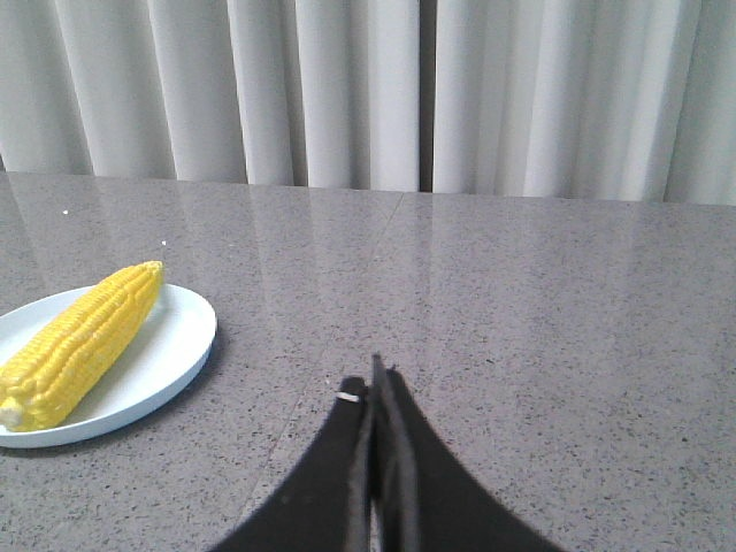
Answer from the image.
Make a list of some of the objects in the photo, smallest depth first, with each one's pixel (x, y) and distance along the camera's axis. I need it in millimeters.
1. yellow corn cob: [40, 384]; 341 mm
2. white plate: [174, 343]; 432 mm
3. white curtain: [607, 99]; 673 mm

